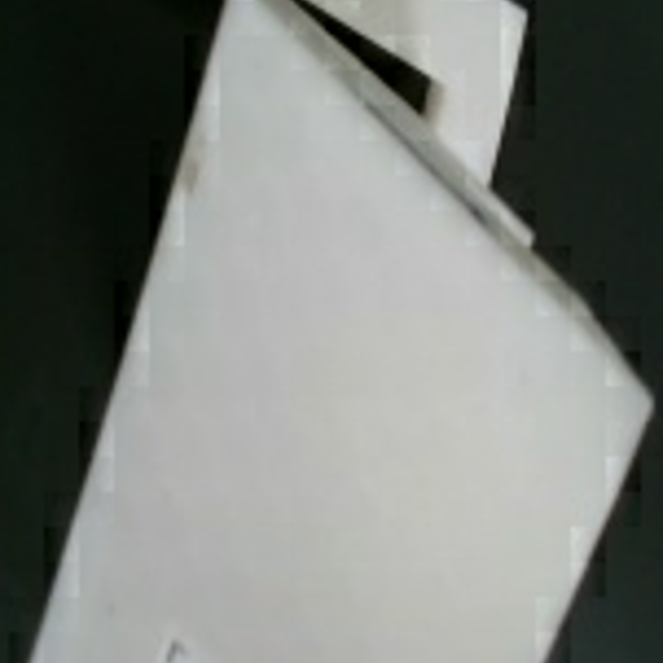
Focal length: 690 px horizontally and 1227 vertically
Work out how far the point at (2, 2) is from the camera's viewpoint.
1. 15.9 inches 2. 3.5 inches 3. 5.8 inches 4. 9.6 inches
4
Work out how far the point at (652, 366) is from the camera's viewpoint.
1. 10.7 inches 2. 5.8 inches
1
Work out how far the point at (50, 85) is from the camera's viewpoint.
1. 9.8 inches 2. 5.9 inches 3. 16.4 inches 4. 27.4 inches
1
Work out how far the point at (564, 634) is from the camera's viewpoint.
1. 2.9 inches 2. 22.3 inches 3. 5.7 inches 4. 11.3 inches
4
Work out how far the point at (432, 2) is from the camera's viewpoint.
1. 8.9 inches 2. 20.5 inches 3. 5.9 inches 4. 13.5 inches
1
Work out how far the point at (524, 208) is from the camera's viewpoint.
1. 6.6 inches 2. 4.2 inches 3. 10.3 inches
3
